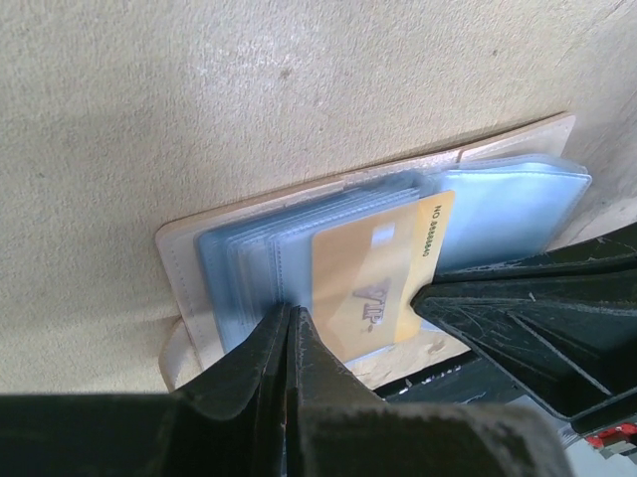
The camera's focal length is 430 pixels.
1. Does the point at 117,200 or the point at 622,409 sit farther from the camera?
point at 622,409
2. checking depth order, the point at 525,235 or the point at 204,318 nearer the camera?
point at 204,318
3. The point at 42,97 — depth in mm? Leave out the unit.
86
